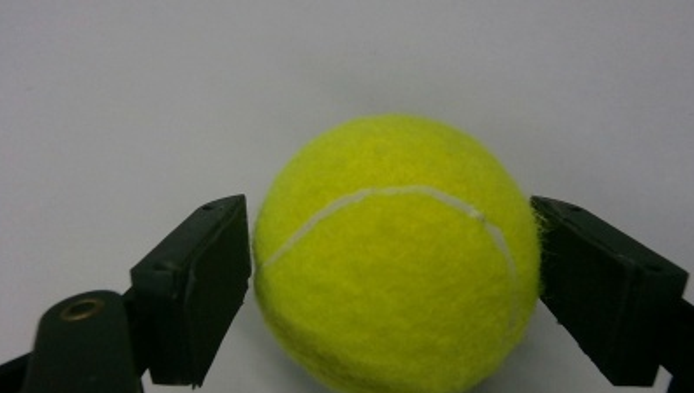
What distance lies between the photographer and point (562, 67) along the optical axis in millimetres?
150

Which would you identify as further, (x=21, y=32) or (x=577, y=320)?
(x=21, y=32)

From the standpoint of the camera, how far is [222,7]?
176 mm

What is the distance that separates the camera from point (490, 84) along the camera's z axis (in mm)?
150

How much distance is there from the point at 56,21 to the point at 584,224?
0.760 ft

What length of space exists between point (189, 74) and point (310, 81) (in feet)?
0.173

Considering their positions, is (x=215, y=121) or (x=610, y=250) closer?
(x=610, y=250)

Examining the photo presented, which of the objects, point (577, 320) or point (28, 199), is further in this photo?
point (28, 199)

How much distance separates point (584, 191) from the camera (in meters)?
0.130

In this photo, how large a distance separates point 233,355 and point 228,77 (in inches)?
4.29

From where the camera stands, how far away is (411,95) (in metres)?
0.150

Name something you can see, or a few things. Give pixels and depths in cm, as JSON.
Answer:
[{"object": "ball", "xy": [395, 255], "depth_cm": 5.7}]

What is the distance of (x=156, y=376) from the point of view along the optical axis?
6.5 centimetres

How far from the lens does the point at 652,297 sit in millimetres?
61

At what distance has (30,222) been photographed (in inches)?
5.60

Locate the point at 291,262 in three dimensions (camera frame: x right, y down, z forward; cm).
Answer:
(-0.9, 1.1, 6.2)

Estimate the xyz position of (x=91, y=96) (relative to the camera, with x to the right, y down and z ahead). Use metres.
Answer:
(-0.109, -0.042, 0.162)

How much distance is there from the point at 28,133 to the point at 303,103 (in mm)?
114
